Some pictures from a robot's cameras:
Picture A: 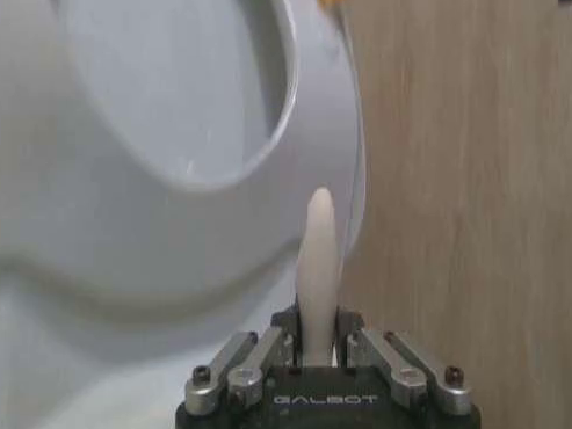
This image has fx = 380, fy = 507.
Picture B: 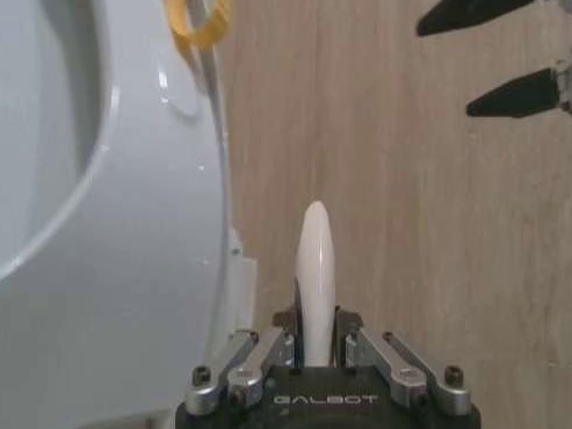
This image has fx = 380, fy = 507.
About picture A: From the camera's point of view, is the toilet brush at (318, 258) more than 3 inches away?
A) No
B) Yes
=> B)
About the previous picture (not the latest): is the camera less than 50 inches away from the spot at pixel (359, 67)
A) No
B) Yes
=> B)
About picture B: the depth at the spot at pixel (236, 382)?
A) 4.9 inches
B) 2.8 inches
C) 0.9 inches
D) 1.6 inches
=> A)
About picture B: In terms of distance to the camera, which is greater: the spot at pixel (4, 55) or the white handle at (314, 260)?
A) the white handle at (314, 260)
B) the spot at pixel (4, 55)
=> B)
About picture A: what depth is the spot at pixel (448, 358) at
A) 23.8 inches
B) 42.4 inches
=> A)
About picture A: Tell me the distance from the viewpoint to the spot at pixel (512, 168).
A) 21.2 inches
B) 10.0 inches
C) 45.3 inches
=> A)
